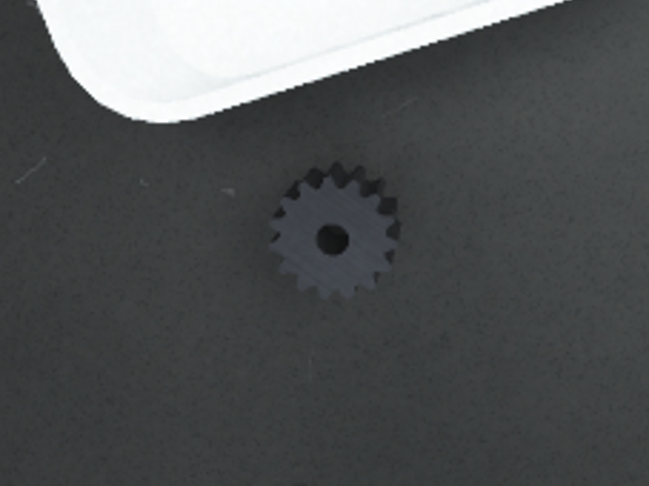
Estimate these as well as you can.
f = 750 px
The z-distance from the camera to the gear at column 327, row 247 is 20.0 cm.
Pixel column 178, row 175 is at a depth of 21.3 cm.
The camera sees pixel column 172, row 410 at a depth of 23.8 cm.
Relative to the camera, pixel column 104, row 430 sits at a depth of 24.4 cm.
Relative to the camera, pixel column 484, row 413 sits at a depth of 22.3 cm.
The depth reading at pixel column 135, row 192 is 21.7 cm.
